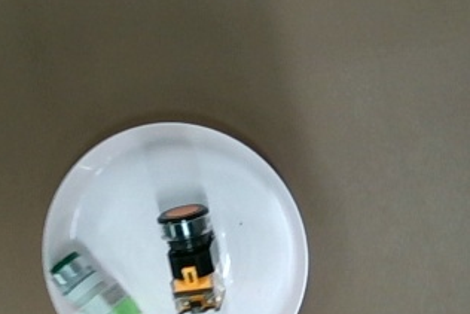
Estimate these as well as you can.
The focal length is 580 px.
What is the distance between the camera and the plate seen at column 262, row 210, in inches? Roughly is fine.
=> 15in
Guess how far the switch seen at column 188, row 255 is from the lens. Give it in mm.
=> 372mm
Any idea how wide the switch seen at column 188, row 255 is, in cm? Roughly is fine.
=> 3cm
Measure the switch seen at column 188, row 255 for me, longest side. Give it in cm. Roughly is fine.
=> 7cm
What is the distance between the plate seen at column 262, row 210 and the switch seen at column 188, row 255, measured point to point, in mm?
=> 60mm
